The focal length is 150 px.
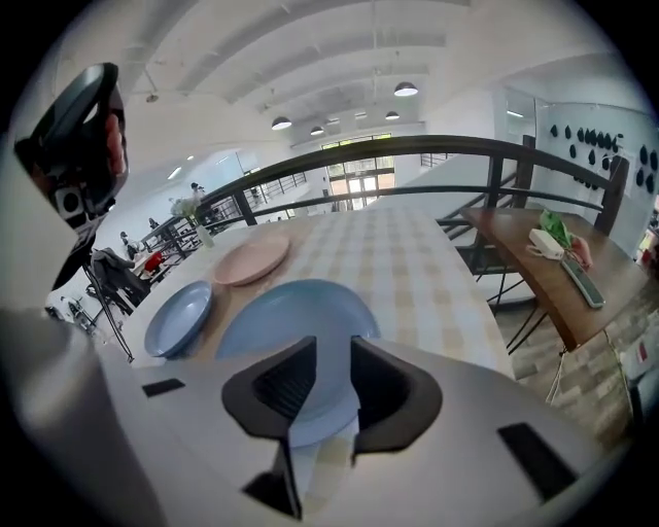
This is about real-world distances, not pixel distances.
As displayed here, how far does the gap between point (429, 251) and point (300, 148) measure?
7.396 m

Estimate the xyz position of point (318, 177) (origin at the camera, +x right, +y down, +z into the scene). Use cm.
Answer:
(-64.9, -395.9, 669.3)

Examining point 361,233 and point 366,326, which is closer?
point 366,326

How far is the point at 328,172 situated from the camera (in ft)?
21.459

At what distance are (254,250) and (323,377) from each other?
0.475 m

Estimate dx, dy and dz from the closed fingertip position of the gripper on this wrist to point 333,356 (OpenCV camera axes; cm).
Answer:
(0.7, 7.2, 8.4)

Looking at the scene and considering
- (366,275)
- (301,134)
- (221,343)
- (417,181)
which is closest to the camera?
(221,343)

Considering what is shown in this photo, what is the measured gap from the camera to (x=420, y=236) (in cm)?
37.6

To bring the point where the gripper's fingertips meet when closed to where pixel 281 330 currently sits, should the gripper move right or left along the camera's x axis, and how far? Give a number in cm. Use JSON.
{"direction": "left", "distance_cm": 7.8}

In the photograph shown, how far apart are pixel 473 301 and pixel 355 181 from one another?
23.997ft

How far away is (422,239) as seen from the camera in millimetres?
363

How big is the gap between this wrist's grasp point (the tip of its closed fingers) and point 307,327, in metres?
0.145

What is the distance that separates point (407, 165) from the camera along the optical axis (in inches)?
210.60

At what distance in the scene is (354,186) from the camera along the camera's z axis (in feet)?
21.592

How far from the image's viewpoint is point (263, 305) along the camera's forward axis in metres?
0.271

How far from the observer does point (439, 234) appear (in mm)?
367

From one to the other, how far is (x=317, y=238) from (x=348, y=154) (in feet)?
1.373

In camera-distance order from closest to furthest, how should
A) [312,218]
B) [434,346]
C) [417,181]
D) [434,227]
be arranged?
[434,346], [434,227], [312,218], [417,181]

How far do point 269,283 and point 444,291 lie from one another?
1.183 feet

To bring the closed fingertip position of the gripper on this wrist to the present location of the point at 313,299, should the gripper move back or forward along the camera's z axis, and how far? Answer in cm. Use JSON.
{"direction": "forward", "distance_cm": 15.9}

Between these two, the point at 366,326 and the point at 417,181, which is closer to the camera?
the point at 366,326

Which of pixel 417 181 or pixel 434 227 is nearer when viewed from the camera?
pixel 434 227

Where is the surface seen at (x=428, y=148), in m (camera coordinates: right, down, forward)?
(0.395, -0.470, 0.498)

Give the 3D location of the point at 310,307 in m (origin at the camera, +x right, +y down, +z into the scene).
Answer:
(-0.038, 0.076, 0.260)

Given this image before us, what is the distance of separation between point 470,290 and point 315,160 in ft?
2.404

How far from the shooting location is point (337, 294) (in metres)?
0.255

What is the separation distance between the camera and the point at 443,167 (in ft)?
5.105
